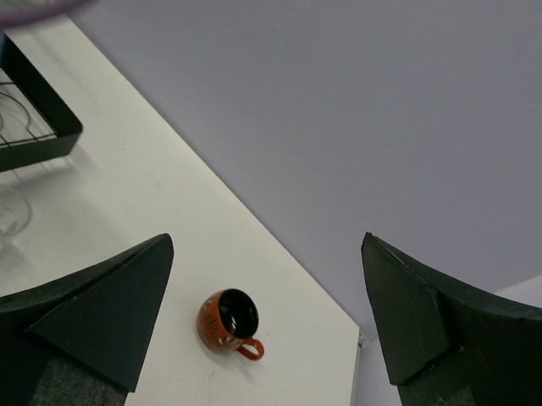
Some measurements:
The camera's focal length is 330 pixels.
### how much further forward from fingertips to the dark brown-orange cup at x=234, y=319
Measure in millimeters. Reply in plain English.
The approach-axis offset between the TCP and the dark brown-orange cup at x=234, y=319 is 100 mm.

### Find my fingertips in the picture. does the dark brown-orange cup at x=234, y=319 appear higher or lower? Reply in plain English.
In the picture, the dark brown-orange cup at x=234, y=319 appears lower than the fingertips.

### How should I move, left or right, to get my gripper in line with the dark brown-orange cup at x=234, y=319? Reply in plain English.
In this image, the dark brown-orange cup at x=234, y=319 sits on the gripper's left.

